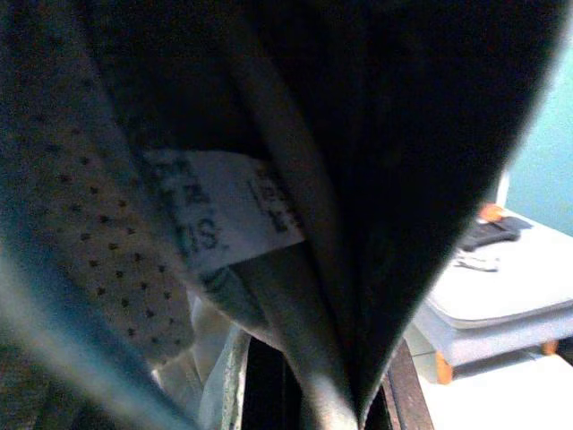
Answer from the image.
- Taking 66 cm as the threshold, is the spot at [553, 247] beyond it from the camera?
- yes
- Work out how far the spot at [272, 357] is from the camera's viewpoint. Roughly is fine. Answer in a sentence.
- The spot at [272, 357] appears at a camera distance of 7 cm.
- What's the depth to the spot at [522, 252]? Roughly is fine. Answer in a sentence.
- The estimated depth of the spot at [522, 252] from the camera is 92 cm.
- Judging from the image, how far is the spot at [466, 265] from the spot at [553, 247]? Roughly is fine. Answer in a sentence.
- The Euclidean distance from the spot at [466, 265] to the spot at [553, 247] measures 24 cm.
